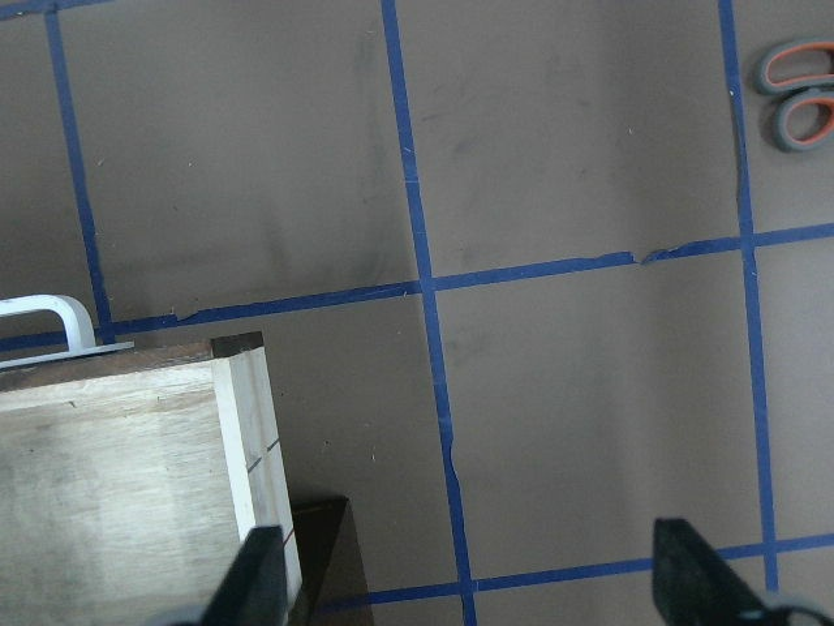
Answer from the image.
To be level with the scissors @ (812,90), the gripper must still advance 28.8 cm.
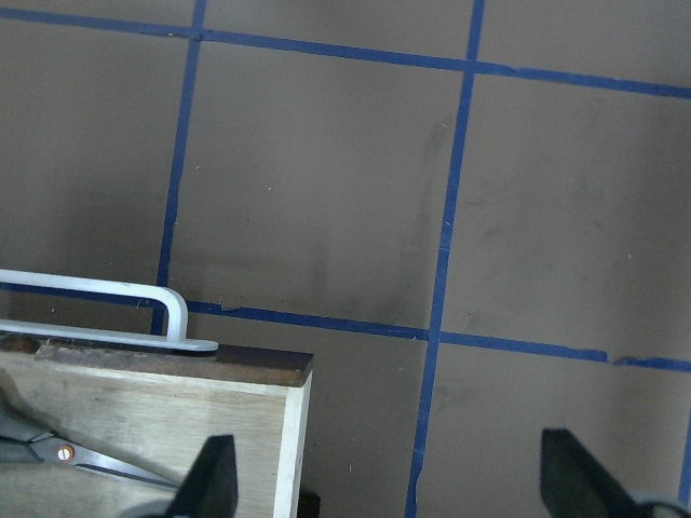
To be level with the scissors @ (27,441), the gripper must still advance 15.1 cm.
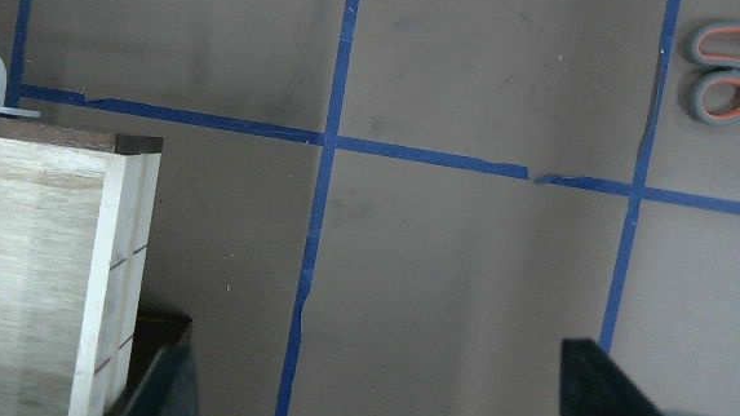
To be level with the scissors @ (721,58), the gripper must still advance 29.7 cm.
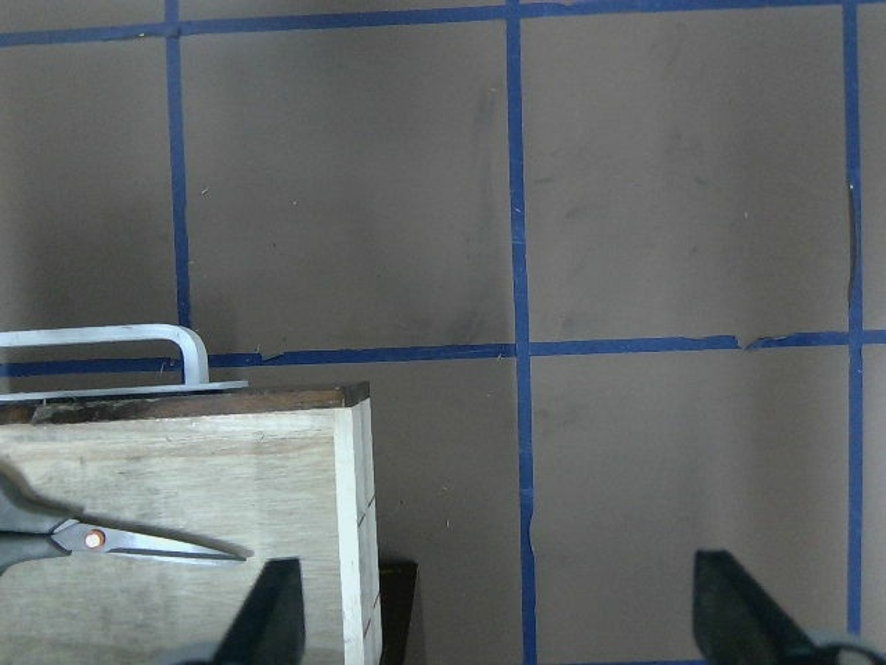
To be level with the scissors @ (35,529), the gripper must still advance 17.4 cm.
